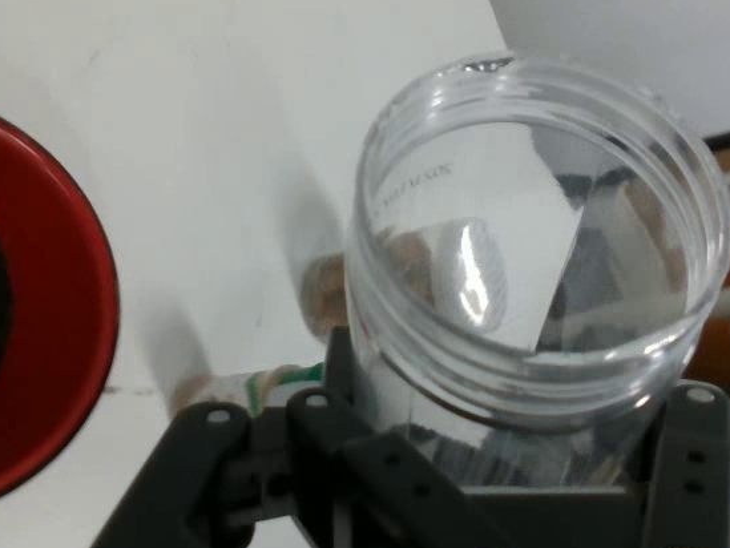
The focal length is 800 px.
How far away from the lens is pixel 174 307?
0.447 meters

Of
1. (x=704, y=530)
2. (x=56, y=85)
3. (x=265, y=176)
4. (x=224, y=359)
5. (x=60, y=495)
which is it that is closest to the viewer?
(x=704, y=530)

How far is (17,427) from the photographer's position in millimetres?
325

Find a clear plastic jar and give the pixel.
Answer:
(541,245)

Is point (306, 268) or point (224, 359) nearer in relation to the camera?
point (224, 359)

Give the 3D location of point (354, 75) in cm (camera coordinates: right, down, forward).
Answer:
(-0.8, -15.2, 61.2)

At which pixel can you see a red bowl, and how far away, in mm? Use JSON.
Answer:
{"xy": [67, 338], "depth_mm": 346}

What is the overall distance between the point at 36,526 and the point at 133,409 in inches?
2.87

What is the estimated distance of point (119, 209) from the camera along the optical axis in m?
0.430

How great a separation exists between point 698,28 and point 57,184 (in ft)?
2.902

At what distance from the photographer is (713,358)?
1.273 meters

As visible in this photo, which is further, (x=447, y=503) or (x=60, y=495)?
(x=60, y=495)

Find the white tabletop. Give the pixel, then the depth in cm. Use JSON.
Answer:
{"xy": [229, 124], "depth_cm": 50.3}

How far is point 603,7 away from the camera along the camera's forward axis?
1017 millimetres

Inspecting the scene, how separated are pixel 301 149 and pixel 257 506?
0.431m

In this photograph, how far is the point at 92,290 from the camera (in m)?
0.346

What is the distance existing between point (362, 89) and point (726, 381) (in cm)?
92.1

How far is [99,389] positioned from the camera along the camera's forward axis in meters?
0.335

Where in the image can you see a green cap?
[299,377]

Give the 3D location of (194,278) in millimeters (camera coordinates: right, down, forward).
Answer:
(-98, 3, 461)

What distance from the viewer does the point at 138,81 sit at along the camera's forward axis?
453 mm
